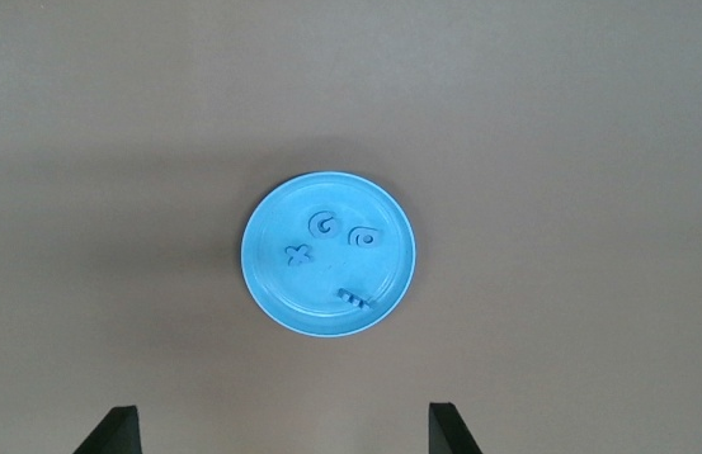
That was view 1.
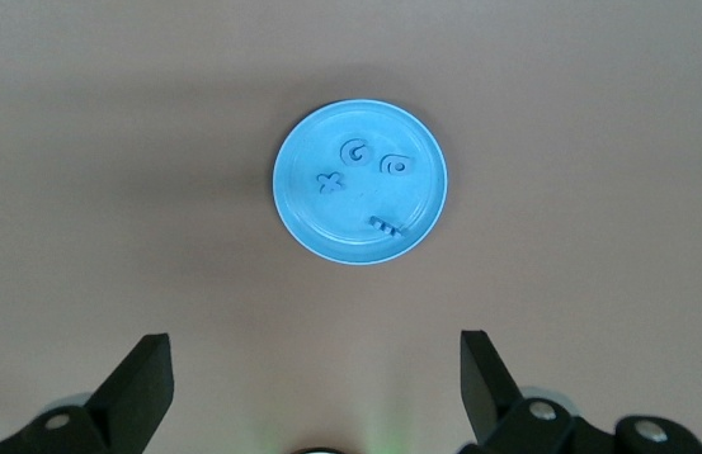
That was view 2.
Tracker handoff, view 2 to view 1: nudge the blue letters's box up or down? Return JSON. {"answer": "down"}
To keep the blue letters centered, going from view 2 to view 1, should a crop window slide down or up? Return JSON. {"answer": "down"}
